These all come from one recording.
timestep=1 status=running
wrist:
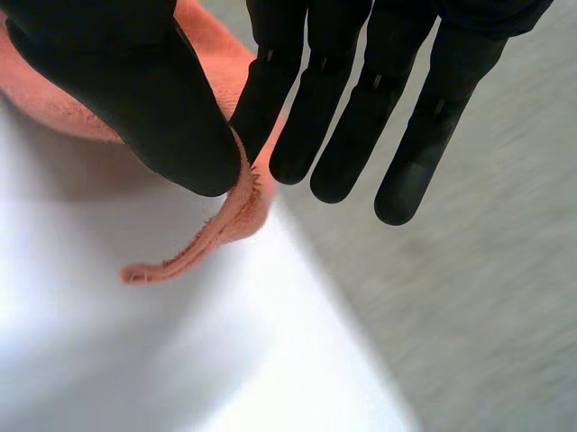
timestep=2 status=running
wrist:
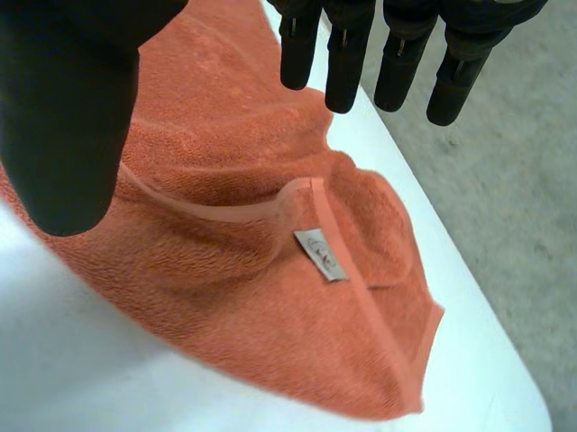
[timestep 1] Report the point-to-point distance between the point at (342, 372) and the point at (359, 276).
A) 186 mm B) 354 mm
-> A) 186 mm
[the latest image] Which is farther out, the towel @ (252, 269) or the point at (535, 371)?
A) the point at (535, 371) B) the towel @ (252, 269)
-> A) the point at (535, 371)
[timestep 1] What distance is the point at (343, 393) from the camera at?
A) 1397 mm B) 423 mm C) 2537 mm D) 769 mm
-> B) 423 mm
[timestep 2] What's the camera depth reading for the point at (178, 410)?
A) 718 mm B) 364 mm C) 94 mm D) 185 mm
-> D) 185 mm
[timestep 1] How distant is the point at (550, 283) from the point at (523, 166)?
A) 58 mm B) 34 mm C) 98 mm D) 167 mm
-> D) 167 mm
